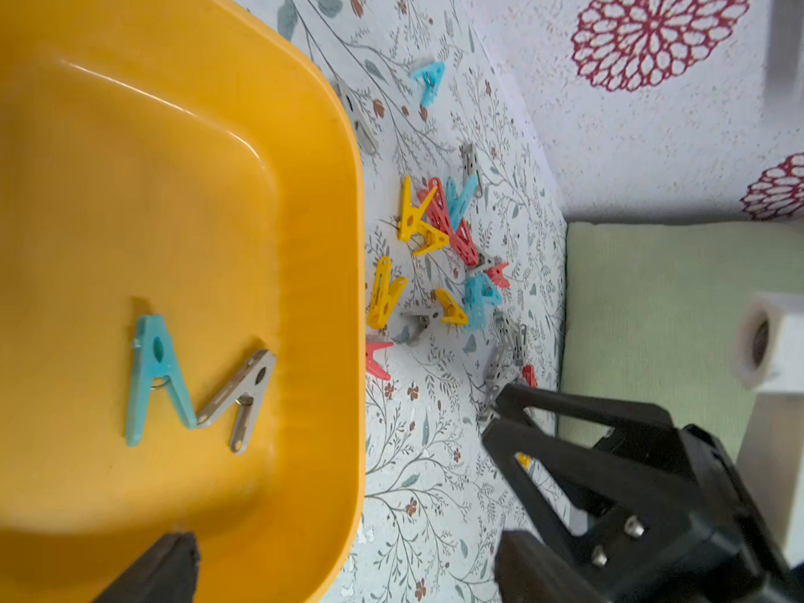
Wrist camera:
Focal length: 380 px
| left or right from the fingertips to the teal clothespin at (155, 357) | left |
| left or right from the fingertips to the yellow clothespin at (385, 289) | right |
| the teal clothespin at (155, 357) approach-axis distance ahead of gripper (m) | 0.096 |
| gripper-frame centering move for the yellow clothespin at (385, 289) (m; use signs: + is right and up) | [0.024, -0.024] |
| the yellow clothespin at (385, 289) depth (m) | 0.315 |
